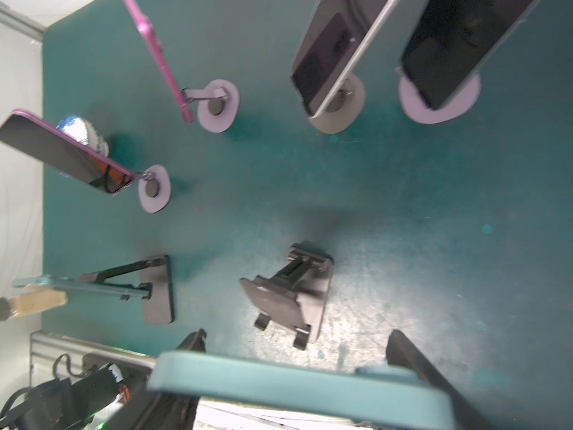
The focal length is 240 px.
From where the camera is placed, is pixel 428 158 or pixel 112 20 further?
pixel 112 20

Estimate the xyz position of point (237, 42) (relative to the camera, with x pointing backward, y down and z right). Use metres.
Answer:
(-0.409, -0.276, -0.084)

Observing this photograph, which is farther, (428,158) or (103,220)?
(103,220)

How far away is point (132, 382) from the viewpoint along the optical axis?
47.2 cm

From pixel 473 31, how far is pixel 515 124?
134 millimetres

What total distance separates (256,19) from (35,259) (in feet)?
2.436

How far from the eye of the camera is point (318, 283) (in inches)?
13.35

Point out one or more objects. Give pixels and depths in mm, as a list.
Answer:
- pink-cased phone [63, 152]: 353 mm

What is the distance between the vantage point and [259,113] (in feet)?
1.278

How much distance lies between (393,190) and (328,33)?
0.185 m

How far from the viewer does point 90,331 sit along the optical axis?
550 millimetres

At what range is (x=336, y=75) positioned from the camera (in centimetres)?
24.3

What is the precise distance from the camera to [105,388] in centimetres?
45.2

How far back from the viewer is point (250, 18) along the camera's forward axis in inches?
15.76

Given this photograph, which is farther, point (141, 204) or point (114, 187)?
point (141, 204)

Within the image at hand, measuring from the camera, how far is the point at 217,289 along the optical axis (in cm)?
41.6

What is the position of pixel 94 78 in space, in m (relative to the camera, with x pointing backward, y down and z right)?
(-0.562, -0.295, -0.444)

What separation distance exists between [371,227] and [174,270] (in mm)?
358
